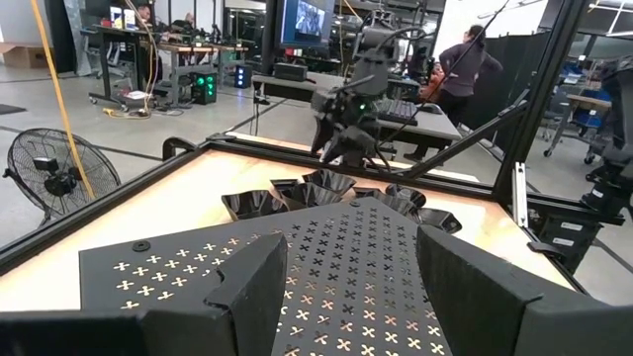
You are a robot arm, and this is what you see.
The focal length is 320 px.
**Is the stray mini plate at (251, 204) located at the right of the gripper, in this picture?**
Nope.

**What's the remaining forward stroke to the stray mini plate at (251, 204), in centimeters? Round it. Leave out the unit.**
39

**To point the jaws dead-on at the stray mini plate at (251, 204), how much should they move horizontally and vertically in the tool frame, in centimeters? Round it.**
left 12, then down 16

